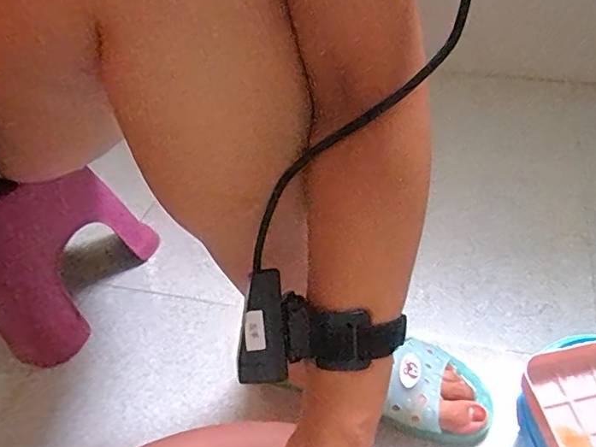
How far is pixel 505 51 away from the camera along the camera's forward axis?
2.653ft

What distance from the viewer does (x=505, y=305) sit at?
1.799 ft

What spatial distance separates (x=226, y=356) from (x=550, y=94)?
2.407 feet

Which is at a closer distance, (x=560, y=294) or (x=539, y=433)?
(x=539, y=433)

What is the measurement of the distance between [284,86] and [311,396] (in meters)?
0.180

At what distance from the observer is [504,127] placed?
879 mm

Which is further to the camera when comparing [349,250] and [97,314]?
[97,314]

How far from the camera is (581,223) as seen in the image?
669mm

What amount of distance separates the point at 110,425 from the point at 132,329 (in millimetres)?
115

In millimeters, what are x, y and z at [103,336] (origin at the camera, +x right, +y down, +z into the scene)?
(-215, 129, 599)

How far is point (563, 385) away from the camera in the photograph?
342 millimetres

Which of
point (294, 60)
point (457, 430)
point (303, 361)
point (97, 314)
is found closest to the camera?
point (294, 60)

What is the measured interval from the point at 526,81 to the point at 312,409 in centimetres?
70.8

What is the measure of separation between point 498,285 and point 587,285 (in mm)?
107

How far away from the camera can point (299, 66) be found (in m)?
0.280

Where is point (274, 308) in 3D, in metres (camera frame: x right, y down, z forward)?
(-0.013, 0.052, 0.312)

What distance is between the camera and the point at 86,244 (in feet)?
2.029

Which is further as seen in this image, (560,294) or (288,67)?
(560,294)

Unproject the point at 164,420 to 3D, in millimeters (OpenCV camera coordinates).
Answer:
(-130, 197, 512)

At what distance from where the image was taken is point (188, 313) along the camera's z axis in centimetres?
60.5

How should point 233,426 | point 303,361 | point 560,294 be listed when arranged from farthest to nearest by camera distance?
point 560,294
point 233,426
point 303,361

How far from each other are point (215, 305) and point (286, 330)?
0.307 metres

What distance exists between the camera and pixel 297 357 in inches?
12.10
